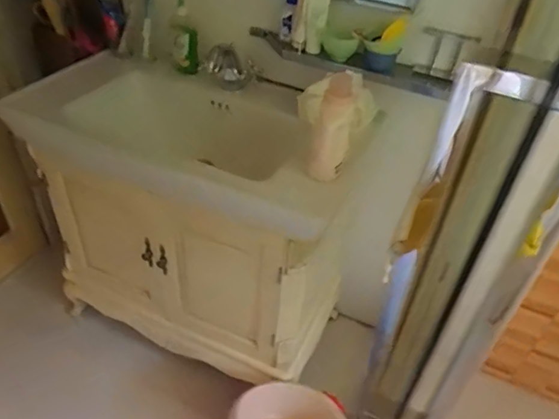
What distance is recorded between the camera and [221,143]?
4.536 ft

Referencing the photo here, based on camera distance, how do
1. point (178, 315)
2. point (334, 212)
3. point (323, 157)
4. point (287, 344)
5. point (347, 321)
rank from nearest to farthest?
point (323, 157)
point (334, 212)
point (287, 344)
point (178, 315)
point (347, 321)

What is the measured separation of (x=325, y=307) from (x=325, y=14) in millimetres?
877

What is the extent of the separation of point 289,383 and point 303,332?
14.4cm

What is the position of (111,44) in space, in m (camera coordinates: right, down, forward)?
(-0.517, -0.505, 1.453)

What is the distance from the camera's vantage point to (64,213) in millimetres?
1454

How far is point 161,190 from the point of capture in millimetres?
1233

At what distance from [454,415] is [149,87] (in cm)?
136.2

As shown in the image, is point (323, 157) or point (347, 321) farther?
point (347, 321)

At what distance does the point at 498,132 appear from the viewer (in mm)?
365

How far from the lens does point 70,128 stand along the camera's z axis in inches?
50.27

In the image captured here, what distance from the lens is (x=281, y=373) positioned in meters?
1.33

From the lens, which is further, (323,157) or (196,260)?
(196,260)

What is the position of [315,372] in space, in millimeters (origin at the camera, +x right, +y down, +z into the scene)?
(132, 595, 1729)

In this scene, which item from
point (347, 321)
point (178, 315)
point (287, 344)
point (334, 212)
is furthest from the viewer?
point (347, 321)

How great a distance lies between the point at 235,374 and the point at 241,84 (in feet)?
2.85

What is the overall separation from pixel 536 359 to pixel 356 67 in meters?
1.10

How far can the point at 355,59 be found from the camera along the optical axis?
3.648 feet

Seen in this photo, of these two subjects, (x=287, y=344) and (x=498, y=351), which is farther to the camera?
(x=498, y=351)

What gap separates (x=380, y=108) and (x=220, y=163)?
0.50m

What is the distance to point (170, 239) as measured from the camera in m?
1.32

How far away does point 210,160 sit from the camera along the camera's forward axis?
54.96 inches

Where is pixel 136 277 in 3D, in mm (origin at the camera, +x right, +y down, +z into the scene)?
(-448, 213, 1482)
